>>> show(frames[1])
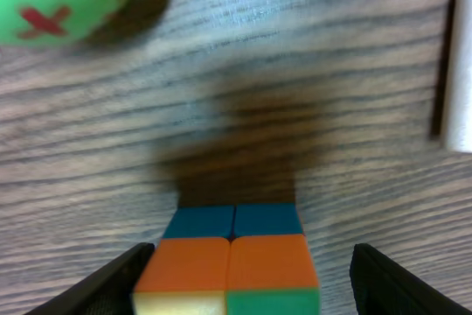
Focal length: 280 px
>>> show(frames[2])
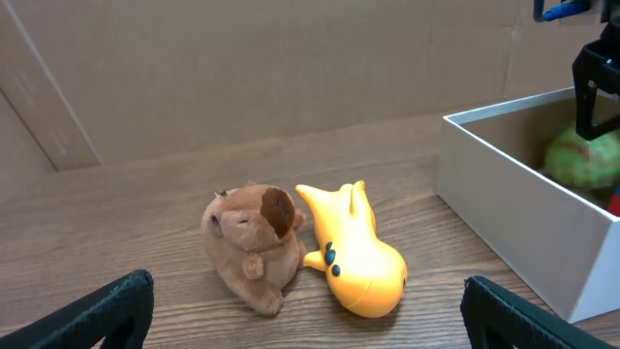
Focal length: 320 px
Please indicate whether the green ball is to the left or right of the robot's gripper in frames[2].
Right.

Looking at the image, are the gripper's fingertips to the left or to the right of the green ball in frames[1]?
Right.

